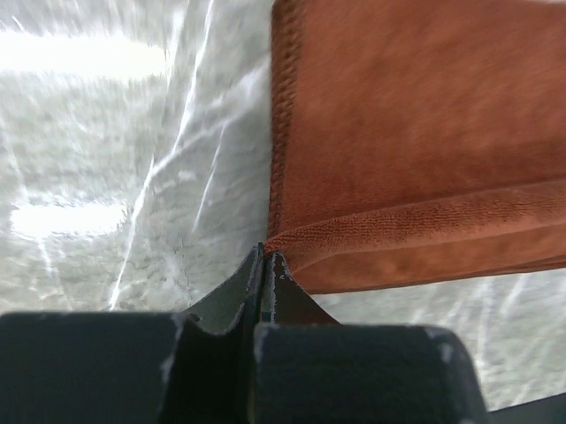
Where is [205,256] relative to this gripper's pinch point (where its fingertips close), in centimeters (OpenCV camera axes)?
(-3.6, 0.6, 4.3)

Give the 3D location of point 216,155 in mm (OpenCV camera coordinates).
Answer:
(-34, -31, 179)

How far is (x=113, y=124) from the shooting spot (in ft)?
0.530

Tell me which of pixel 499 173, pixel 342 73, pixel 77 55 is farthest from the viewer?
pixel 499 173

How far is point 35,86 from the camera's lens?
5.86 inches

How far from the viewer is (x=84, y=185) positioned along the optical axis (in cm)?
16.5

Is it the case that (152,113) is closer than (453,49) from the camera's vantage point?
Yes

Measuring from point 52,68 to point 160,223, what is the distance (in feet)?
0.275

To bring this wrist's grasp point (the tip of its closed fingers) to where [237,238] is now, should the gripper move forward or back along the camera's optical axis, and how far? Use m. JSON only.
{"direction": "forward", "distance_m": 0.046}

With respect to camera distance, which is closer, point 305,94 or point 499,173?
point 305,94

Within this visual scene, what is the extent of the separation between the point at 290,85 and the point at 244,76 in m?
0.024

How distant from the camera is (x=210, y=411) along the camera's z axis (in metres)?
0.052

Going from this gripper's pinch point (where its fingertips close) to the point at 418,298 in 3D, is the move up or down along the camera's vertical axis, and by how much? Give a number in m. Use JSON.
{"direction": "down", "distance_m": 0.042}

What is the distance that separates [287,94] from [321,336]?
163 millimetres

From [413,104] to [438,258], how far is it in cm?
10.4

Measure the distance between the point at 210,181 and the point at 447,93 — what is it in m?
0.143

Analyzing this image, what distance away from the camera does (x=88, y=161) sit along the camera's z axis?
0.534 feet

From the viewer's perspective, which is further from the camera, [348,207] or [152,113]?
[348,207]

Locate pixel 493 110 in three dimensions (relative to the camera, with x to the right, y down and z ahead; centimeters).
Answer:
(12.9, -6.3, 20.9)

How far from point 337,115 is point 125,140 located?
0.109m

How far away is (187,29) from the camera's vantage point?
0.159 m

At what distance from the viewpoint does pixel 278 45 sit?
0.559ft

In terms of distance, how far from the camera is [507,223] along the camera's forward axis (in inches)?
8.67

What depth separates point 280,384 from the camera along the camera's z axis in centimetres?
3.0

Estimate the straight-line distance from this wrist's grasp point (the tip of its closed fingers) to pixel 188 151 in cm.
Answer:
6.9

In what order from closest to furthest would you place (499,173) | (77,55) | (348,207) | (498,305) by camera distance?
(77,55) < (348,207) < (499,173) < (498,305)

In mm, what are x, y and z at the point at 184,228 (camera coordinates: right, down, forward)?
(-52, 8, 185)
